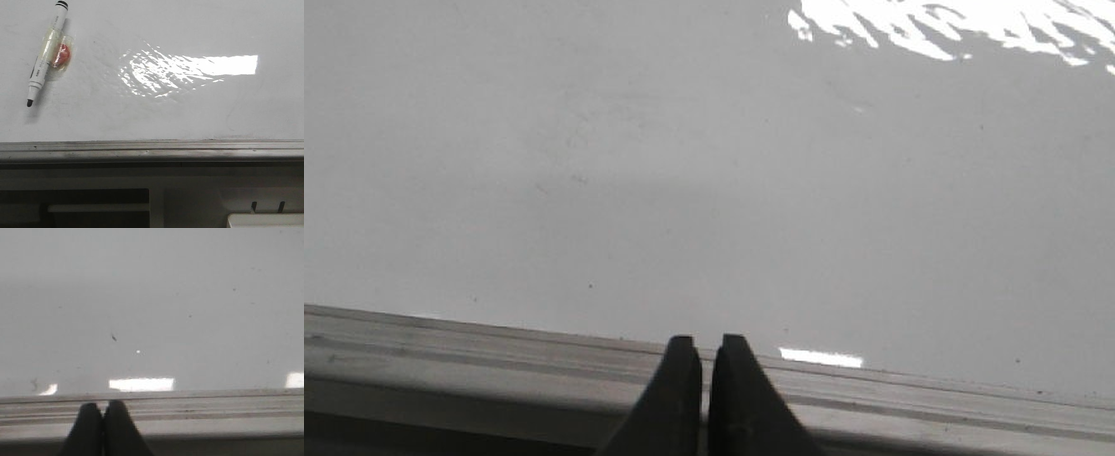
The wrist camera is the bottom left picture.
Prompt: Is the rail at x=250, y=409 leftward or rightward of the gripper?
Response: right

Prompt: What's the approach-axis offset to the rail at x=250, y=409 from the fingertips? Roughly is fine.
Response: around 5 centimetres

